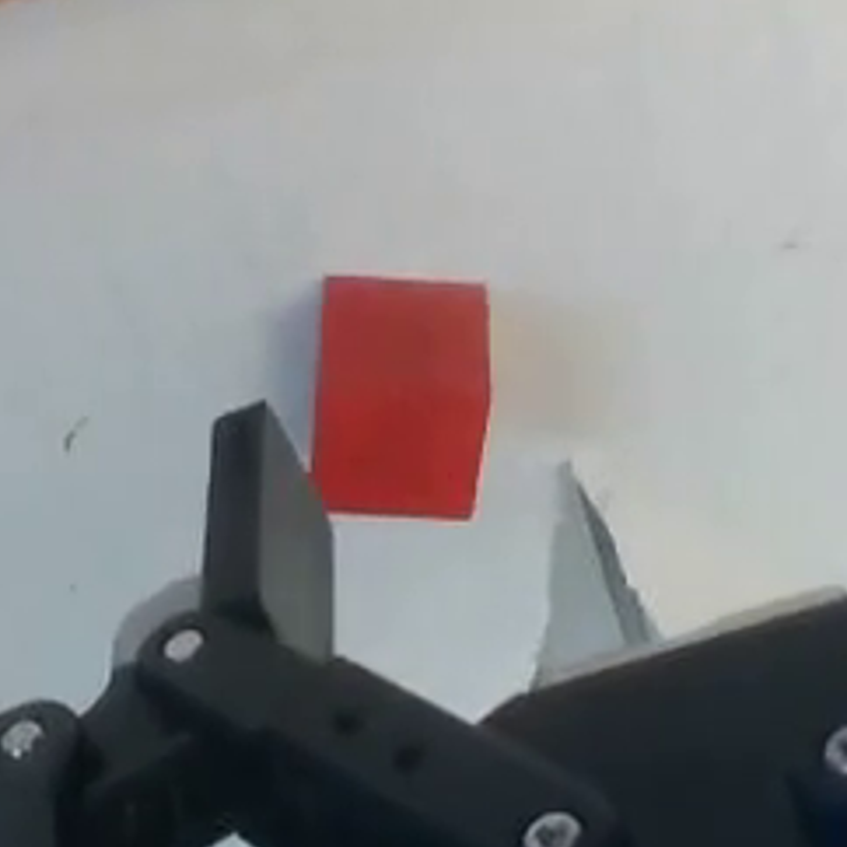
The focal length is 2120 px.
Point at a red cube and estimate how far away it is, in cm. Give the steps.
Location: (404, 393)
Edge pixels: (394, 515), (411, 281)
Size in the image = sqrt((411 - 394)^2 + (515 - 281)^2) = 235 px
True size ≈ 6.8 cm
Depth = focal length * true size / size in the image = 2120 * 6.8 / 235 = 61.3 cm
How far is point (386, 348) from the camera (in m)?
0.598
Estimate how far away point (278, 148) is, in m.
0.590
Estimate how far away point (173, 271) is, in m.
0.621
